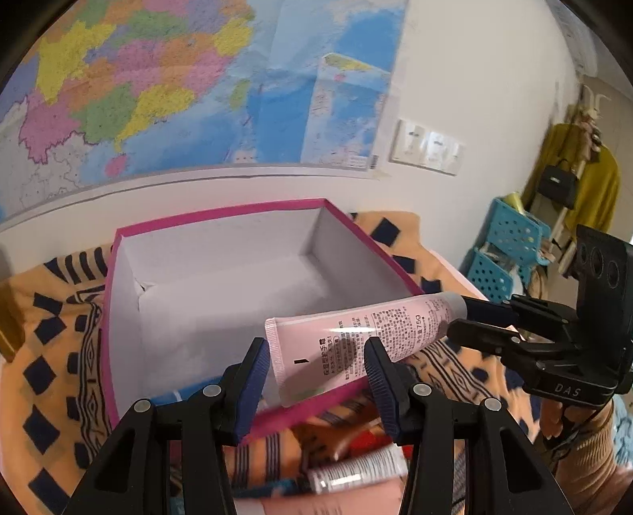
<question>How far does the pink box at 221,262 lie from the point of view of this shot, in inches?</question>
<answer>13.2 inches</answer>
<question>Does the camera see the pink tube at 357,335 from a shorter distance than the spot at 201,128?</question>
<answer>yes</answer>
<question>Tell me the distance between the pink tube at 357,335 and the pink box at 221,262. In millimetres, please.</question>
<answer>263 millimetres</answer>
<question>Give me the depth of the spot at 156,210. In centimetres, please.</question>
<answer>29.7 centimetres</answer>
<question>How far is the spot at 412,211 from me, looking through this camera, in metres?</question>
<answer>0.550 metres</answer>
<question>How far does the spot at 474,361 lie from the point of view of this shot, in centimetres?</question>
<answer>29.6 centimetres</answer>
